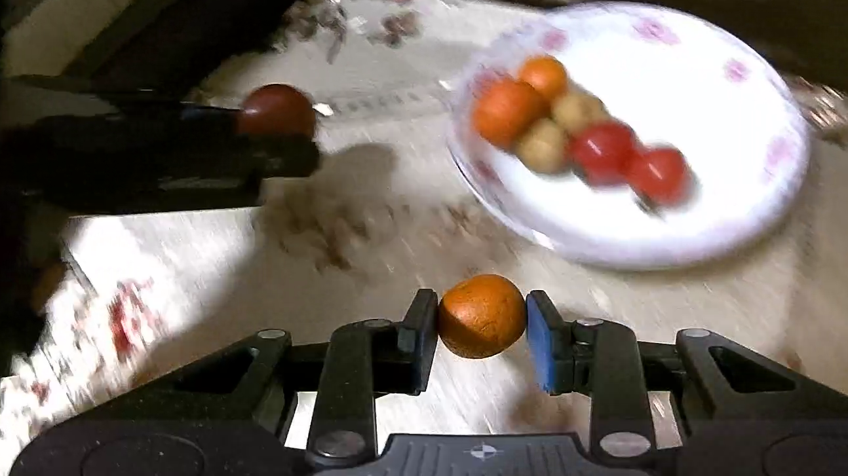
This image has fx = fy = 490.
Prompt: quick check: the dark red tomato at column 601, row 152 or the white floral plate closer to cam?
Response: the dark red tomato

Prompt: The dark red tomato at column 601, row 152 less wide than 50 mm?
Response: yep

